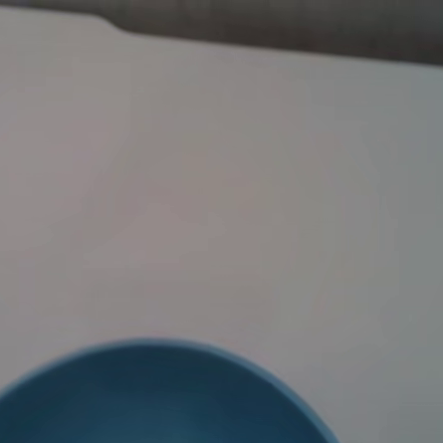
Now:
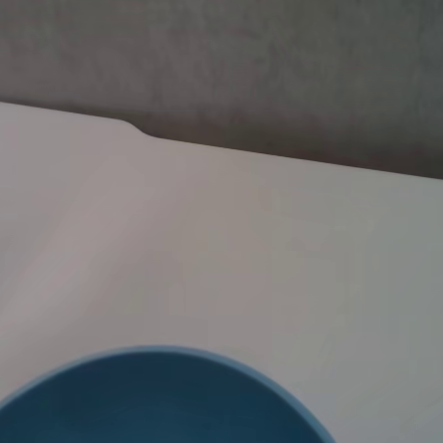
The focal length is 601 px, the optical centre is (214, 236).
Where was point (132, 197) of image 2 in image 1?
[108, 96]
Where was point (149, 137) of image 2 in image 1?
[123, 34]
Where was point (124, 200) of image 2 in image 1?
[99, 100]
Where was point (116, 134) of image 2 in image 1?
[88, 30]
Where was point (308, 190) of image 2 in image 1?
[296, 81]
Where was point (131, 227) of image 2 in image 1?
[108, 128]
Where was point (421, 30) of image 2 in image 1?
out of view
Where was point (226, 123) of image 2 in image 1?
[206, 13]
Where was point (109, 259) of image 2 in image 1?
[85, 162]
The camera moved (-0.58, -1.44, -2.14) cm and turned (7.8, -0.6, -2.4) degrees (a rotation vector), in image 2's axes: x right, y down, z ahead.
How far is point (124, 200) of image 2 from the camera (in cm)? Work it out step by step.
In image 1: (99, 100)
Lens distortion: small
Corrected for the turn = (99, 100) rotated by (-7.8, 0.6, 2.4) degrees = (112, 180)
Shift in y = 180 - 200 = -20 px
Pixels from centre = 180 - 236 = -56 px
Depth = (focal length × move down - pixels from centre × move ahead) / shift = (601 × (-1.44) - (-56) × (-2.14)) / (-20) = (-865.44 - 119.84) / (-20) = -985.28 / (-20) = 49.3 cm
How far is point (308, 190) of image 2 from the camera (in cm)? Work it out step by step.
In image 1: (296, 81)
Lens distortion: small
Corrected for the turn = (296, 81) rotated by (-7.8, 0.6, 2.4) degrees = (305, 169)
Shift in y = 169 - 190 = -21 px
Pixels from centre = 169 - 236 = -67 px
Depth = (focal length × move down - pixels from centre × move ahead) / shift = (601 × (-1.44) - (-67) × (-2.14)) / (-21) = (-865.44 - 143.38) / (-21) = -1008.82 / (-21) = 48.0 cm
